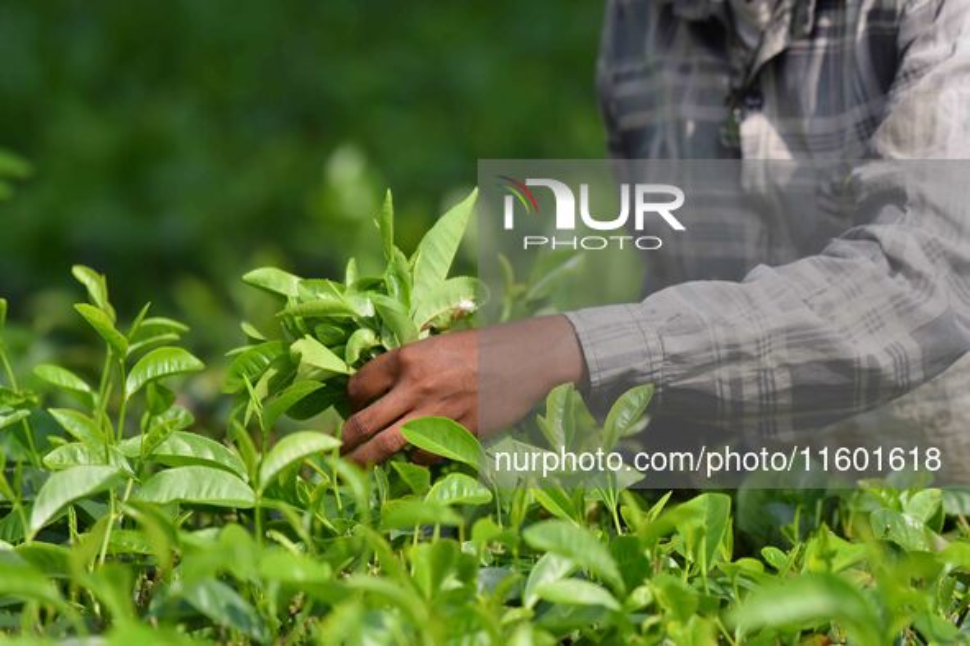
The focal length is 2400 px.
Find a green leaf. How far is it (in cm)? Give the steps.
Location: (187, 453)
Edge pixels: (122, 443), (242, 461)
Span in pixels = √((242 − 122)² + (461 − 443)²) = 121 px
Real span ≈ 8.0 cm
Depth = focal length × real span / span in pixels = 2400 × 8.0 / 121 = 158.7 cm
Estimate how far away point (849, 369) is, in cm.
169.8
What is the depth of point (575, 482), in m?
1.60
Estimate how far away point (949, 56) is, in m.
1.89
